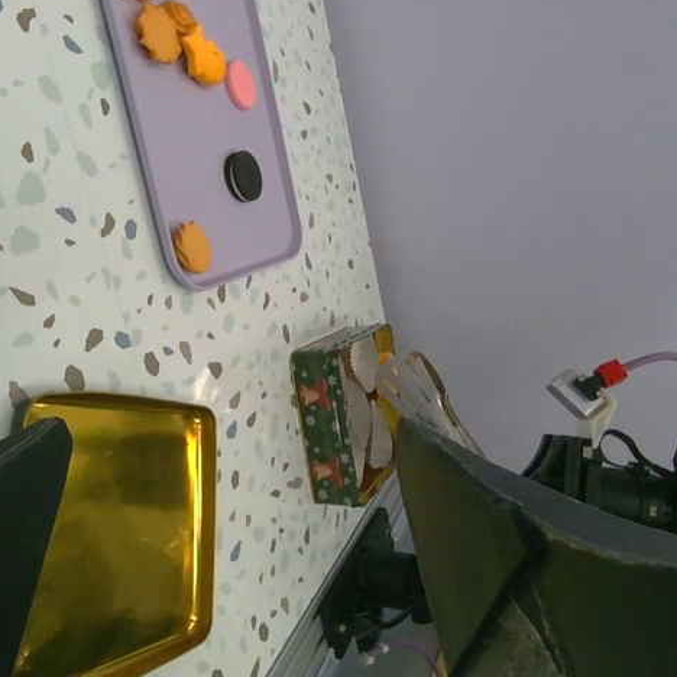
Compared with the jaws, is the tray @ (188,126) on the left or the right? left
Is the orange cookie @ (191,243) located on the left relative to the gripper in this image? Yep
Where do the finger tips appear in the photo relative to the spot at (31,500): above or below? Above
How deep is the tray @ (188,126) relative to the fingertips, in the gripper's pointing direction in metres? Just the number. 0.364
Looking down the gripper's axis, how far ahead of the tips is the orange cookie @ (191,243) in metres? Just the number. 0.264
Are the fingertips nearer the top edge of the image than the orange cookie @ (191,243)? Nope
